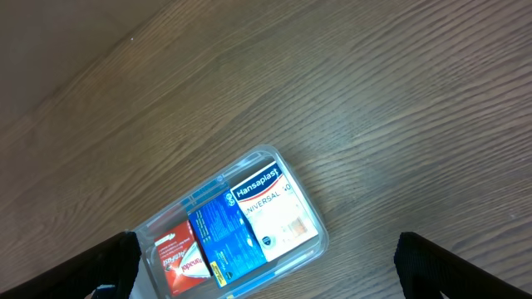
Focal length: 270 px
1. If I wanted my jaws lined up with the red box seen at (x=187, y=273), how far would I slide sideways? Answer in centimeters.
11.1 cm to the left
2. With 10 cm more along my pointing direction, would I still be short of the red box seen at (x=187, y=273)?
yes
3. distance gripper fingertips→the blue box seen at (x=222, y=228)? Answer in centimeters.
about 29.4 cm
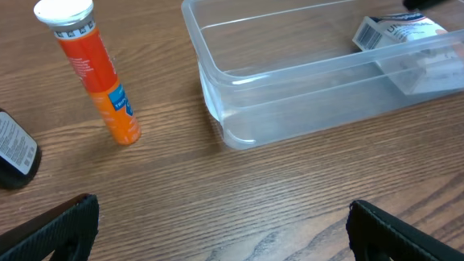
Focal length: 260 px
4. If I wanted my jaws lined up with the white cap seen at (x=61, y=10), how far would I slide sideways? Answer in centimeters.
9.7 cm to the left
5. With 7 cm more along my pointing direction, would I still be short of the dark bottle?
yes
6. distance gripper fingertips→the container seen at (x=289, y=72)? Answer in centimeters.
about 10.5 cm
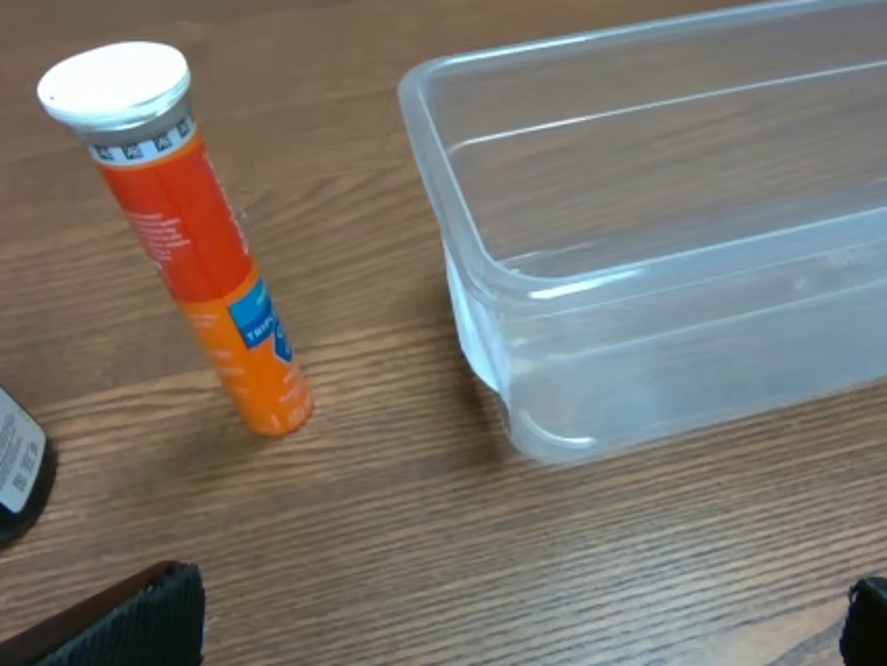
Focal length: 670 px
7. If I wanted my jaws lined up with the container seen at (x=788, y=197), how far would I slide sideways? Answer in centimeters.
13.7 cm to the right
8. With 64 cm more along my pointing direction, would I still be short of the container seen at (x=788, y=197)?
no
9. distance gripper fingertips→the white cap seen at (x=116, y=83)? Answer in centimeters.
about 15.3 cm
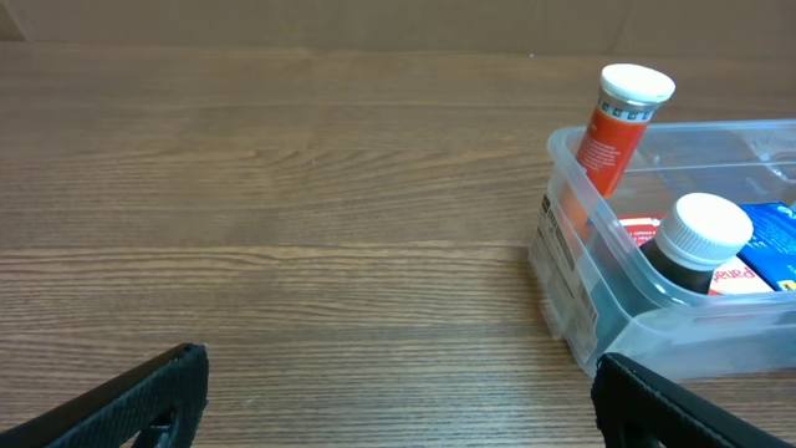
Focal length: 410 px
10. If I wanted my jaws lined up with the bottle seen at (x=703, y=234), how far would I slide sideways? Answer in centimeters.
12.6 cm to the right
11. With 10 cm more along my pointing direction, would I still be short of the blue box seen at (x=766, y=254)?
yes
